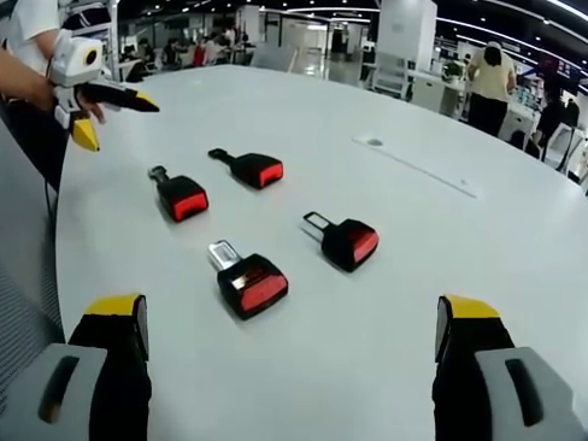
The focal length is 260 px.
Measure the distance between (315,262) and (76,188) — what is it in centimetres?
42.0

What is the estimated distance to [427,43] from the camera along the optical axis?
144.54 inches

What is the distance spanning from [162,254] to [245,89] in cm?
91.0

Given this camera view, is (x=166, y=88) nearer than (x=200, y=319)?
No

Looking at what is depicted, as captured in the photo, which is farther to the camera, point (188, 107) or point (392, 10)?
point (392, 10)

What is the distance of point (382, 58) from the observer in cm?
390.9

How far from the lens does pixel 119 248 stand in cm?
25.1

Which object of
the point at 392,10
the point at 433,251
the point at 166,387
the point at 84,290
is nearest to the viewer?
the point at 166,387

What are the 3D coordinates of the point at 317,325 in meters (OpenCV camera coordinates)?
(0.021, 0.094, 0.212)

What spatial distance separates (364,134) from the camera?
0.624m

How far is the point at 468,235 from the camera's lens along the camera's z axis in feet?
1.056

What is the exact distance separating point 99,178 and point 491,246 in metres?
0.663

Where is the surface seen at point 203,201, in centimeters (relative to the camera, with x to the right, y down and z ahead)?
(-11.4, -2.2, 30.6)

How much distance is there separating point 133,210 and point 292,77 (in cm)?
129.8

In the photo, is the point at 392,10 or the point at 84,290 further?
the point at 392,10

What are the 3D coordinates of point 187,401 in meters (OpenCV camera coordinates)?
(-0.075, 0.138, 0.143)

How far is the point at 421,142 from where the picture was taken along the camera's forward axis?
0.625 meters

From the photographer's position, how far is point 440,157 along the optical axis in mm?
557

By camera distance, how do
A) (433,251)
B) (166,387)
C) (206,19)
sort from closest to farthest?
1. (166,387)
2. (433,251)
3. (206,19)

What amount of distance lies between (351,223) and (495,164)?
66.0cm

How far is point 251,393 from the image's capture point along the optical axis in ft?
0.519

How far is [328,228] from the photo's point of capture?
28.7cm

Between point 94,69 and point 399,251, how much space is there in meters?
0.486
